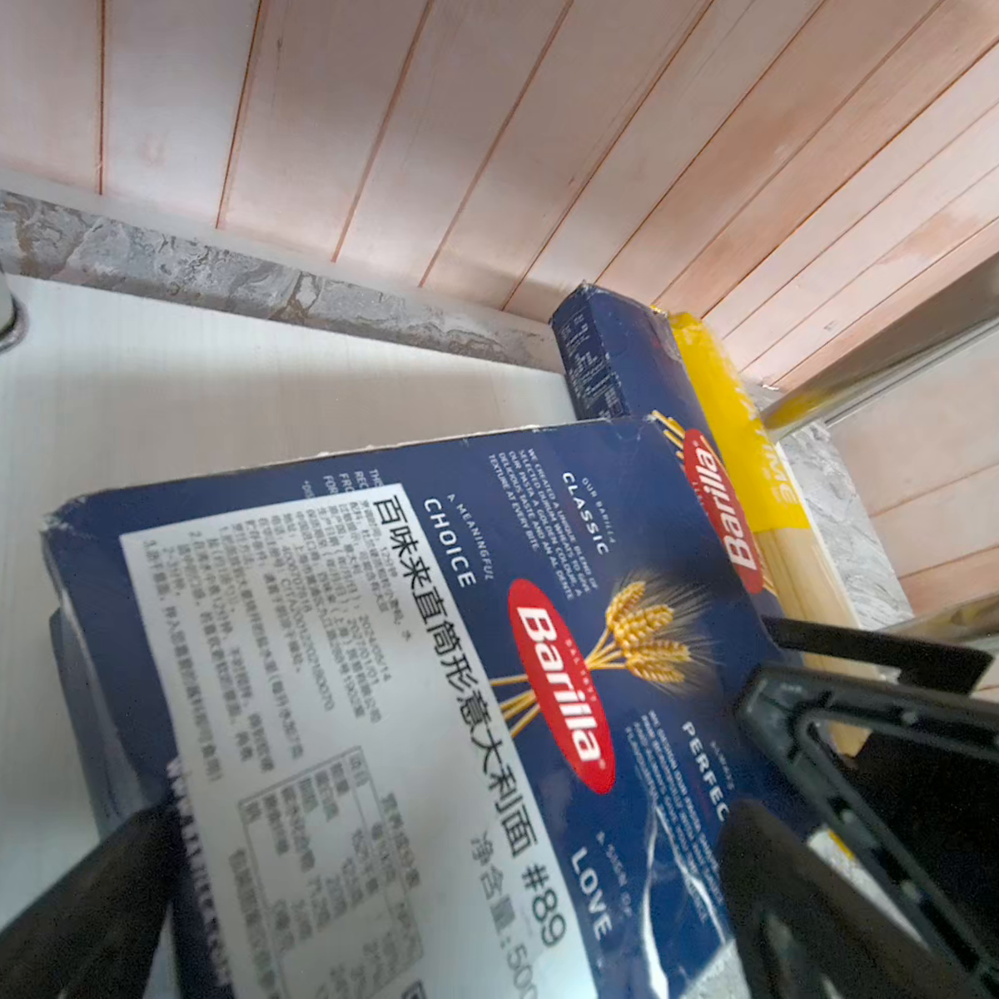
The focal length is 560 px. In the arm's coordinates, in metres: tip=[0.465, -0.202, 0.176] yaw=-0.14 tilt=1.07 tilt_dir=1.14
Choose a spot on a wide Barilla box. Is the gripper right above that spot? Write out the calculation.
Wide Barilla box: at (418, 657)
Going straight down, the gripper lands at: (393, 844)
Error right in the image ≈ 0.004 m
Error up in the image ≈ 0.035 m
Image right, in the arm's axes = (cos(yaw), sin(yaw)) = (cos(-0.14), sin(-0.14)) = (0.990, -0.140)
Image up, in the arm's axes = (-sin(yaw), cos(yaw)) = (0.140, 0.990)
Move = error right × image right + error up × image up = 0.004 × (0.990, -0.140) + 0.035 × (0.140, 0.990) = (0.009, 0.034) m
New position = tip + move = (0.465, -0.202) + (0.009, 0.034) = (0.474, -0.168) m
Distance to move = √(0.009² + 0.034²) = 0.035 m
Lined up (within 0.02 m)? 0.035 ≥ 0.02, so no
